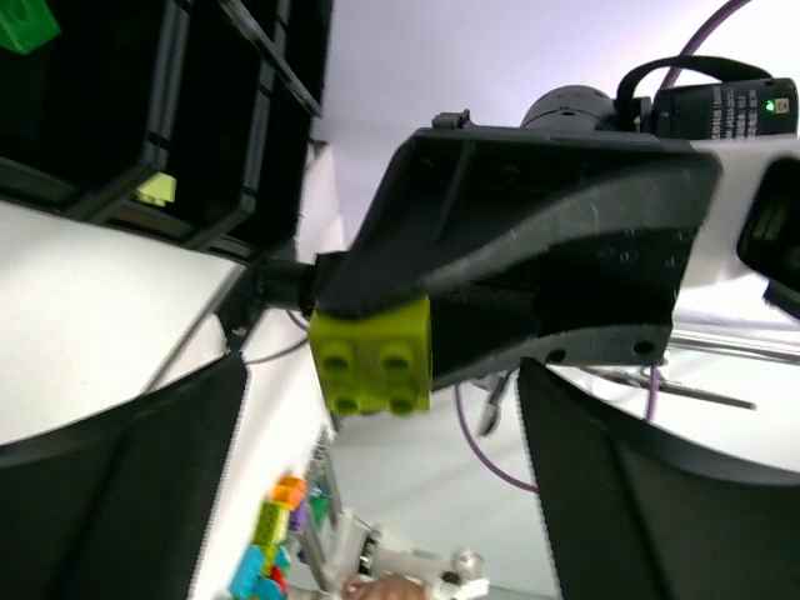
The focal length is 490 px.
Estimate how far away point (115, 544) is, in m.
0.082
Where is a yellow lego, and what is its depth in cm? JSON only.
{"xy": [373, 361], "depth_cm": 12.6}
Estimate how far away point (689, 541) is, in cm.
6.2
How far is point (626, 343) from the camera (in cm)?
17.2
